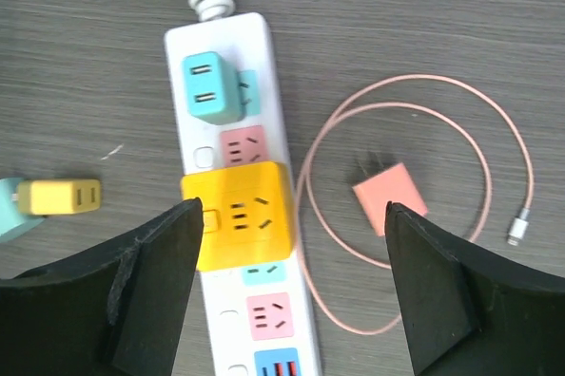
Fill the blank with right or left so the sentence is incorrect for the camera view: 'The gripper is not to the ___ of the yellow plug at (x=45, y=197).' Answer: right
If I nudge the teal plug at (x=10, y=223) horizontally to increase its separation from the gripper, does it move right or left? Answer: left
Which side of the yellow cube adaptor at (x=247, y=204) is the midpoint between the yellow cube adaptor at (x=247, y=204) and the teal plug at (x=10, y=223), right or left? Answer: left
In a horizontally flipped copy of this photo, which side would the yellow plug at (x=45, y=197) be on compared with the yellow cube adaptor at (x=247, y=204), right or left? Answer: right
